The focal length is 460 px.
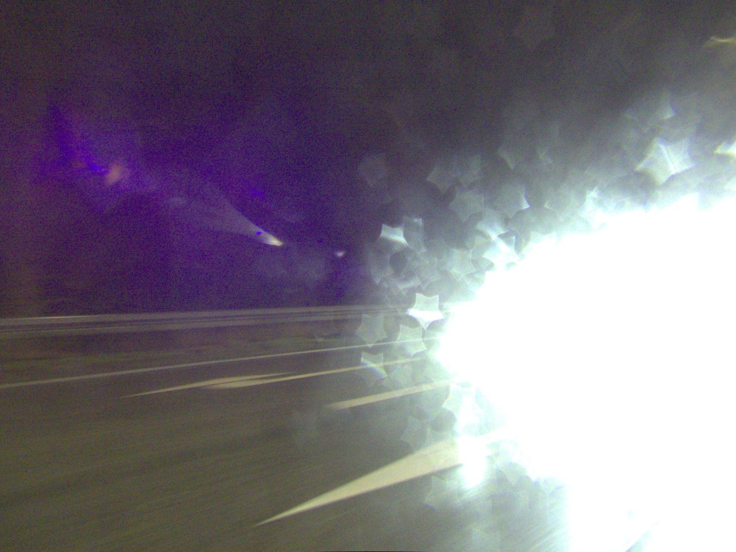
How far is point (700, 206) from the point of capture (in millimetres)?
43922

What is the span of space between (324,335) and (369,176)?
260 inches

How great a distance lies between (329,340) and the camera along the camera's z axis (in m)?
9.66

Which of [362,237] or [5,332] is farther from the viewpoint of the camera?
[362,237]

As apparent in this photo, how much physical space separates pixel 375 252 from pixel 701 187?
4281cm

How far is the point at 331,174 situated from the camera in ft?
54.9

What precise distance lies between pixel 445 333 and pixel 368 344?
268 centimetres

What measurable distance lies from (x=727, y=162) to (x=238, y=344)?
49174 millimetres

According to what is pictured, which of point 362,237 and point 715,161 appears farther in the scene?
point 715,161

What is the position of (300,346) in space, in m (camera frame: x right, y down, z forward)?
(-1.34, 1.34, 9.02)

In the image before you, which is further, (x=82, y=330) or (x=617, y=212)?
(x=617, y=212)

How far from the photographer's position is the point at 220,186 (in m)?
17.3

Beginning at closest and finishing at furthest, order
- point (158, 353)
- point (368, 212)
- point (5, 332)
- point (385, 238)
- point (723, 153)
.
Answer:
point (5, 332)
point (158, 353)
point (368, 212)
point (385, 238)
point (723, 153)

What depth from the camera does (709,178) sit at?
43001 mm

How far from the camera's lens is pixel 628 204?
42639 millimetres

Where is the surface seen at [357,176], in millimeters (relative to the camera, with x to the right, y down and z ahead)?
(-392, -3693, 17638)

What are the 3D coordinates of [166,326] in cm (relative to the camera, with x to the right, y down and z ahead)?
(-340, 82, 777)

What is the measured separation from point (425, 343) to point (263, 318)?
144 inches

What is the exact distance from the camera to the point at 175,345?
8.88 m

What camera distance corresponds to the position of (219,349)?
8194 millimetres

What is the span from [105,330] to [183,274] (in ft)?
24.2

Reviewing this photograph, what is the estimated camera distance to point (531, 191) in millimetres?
23345

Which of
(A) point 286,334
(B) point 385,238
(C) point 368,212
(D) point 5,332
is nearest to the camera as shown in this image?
(D) point 5,332
